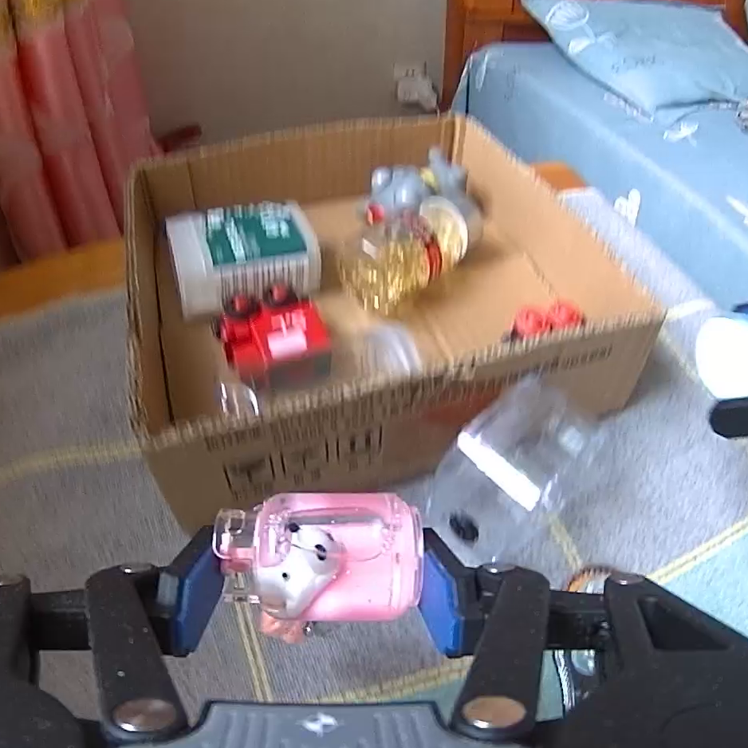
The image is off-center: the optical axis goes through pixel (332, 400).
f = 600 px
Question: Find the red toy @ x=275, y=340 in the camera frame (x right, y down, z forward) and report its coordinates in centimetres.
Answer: (-2.1, -2.9, 29.3)

